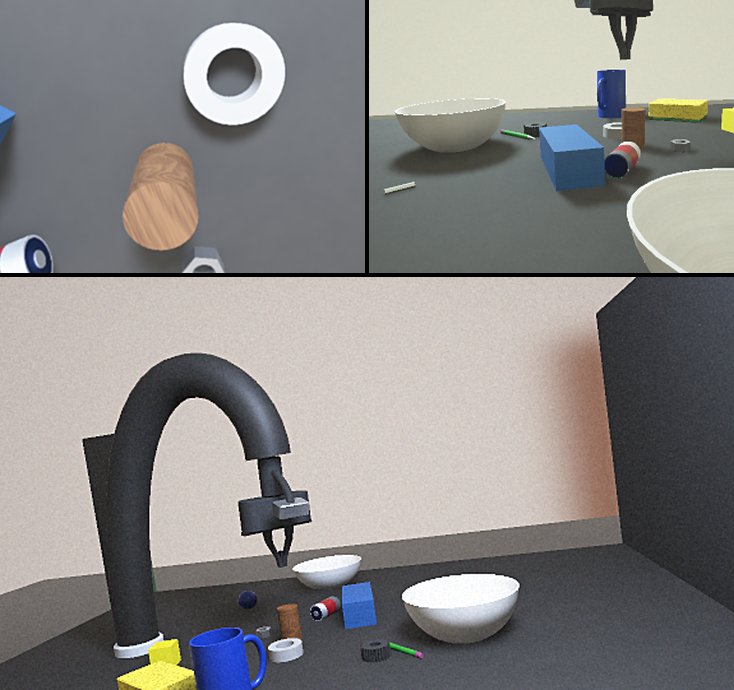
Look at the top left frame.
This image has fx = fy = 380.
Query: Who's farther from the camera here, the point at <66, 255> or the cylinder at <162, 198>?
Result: The point at <66, 255>.
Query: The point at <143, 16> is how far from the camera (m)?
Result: 0.22 m.
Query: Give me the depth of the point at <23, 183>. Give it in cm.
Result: 25 cm.
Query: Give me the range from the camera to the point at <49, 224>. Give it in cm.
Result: 26 cm.
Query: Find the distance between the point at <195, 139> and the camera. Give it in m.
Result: 0.24 m.
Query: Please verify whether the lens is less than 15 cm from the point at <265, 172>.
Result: No.
